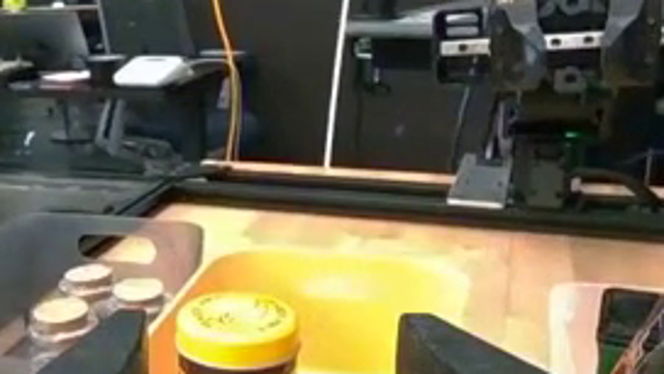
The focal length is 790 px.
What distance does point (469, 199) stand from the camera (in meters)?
0.784

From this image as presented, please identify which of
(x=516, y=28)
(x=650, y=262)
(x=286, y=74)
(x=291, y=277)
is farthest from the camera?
(x=286, y=74)

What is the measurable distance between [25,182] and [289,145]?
1277 millimetres

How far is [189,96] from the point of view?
244.1 cm

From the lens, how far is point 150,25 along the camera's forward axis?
10.066 feet

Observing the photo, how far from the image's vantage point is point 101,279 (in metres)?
0.476

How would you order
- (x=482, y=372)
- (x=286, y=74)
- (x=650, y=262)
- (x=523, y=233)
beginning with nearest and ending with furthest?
(x=482, y=372) < (x=650, y=262) < (x=523, y=233) < (x=286, y=74)

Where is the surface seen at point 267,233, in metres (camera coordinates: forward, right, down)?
(0.745, -0.063, 0.044)

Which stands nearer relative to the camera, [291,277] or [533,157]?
[291,277]

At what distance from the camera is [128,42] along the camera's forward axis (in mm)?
3145

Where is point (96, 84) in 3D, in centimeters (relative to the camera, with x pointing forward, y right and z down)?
(212.2, -65.3, -28.5)

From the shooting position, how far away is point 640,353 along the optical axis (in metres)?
0.367

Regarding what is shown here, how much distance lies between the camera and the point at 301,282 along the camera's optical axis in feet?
1.552

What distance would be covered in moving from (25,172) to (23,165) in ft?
0.116

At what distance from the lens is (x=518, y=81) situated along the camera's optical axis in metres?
0.565

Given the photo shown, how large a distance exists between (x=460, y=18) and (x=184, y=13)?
2.484 metres

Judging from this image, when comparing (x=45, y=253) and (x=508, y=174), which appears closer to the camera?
(x=45, y=253)

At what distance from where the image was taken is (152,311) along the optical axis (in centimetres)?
44.4

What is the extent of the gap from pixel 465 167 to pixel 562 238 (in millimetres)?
160

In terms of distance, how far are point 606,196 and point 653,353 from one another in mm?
456

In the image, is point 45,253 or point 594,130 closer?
point 45,253

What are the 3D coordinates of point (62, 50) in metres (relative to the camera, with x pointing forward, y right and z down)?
(2.400, -0.850, -0.433)

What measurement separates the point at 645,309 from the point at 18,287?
0.361 m
